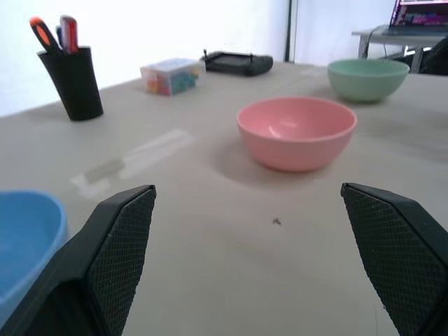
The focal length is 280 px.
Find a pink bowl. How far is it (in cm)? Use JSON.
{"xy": [290, 133], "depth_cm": 38.4}
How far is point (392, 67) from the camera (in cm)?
49.7
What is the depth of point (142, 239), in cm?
8.9
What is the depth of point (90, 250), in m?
0.061
